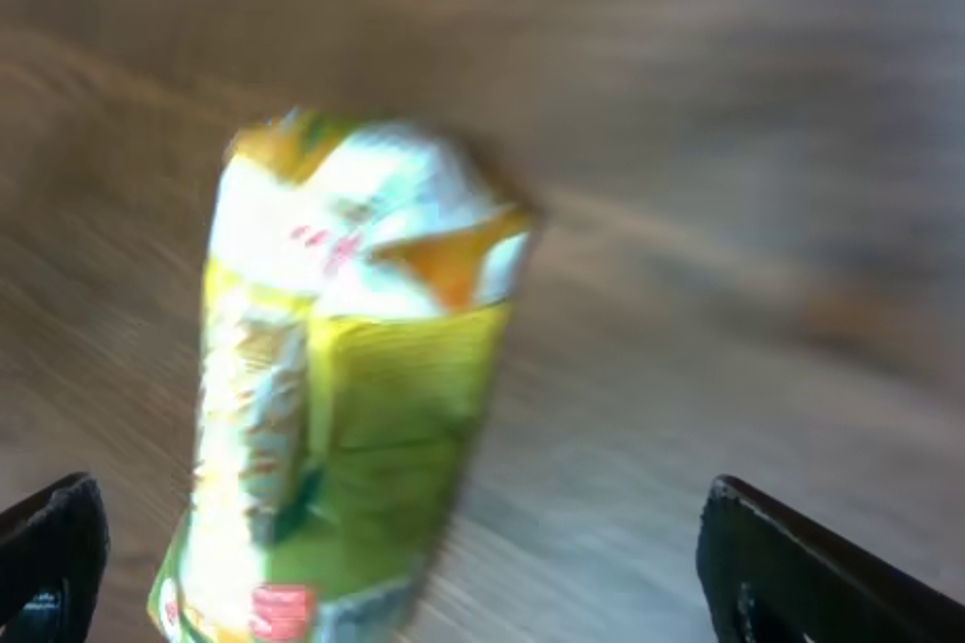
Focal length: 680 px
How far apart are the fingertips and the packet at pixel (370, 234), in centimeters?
5.0cm
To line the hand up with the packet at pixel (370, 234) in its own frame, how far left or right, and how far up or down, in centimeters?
0.5cm left and 2.4cm up
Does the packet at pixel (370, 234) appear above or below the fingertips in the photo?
above
